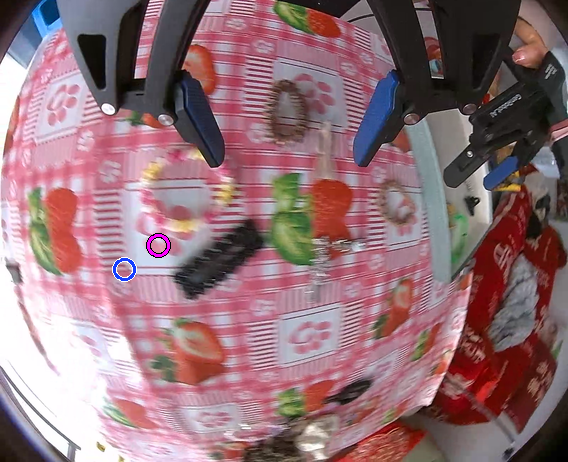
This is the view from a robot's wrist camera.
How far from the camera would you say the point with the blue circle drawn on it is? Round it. I'd say 5 inches.
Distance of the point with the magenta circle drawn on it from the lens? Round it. Close to 6 inches.
